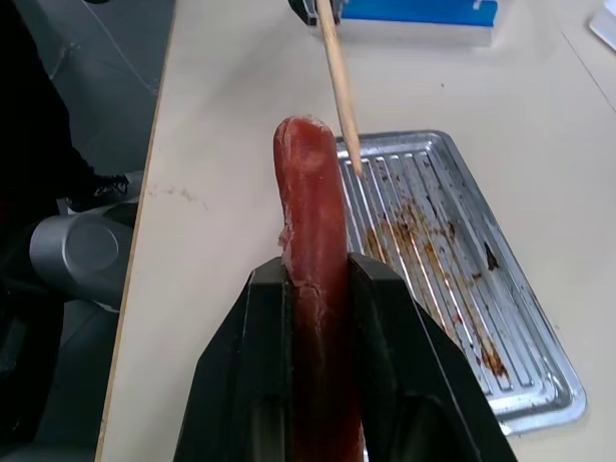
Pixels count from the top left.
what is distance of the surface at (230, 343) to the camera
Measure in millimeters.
Close to 66 millimeters.
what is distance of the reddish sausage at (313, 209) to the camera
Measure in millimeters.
Close to 94 millimeters.
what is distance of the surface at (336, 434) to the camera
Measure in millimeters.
Close to 77 millimeters.
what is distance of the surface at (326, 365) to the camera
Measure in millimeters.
Close to 78 millimeters.
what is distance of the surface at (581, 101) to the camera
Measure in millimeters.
Close to 362 millimeters.
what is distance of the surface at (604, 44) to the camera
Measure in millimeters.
Close to 402 millimeters.
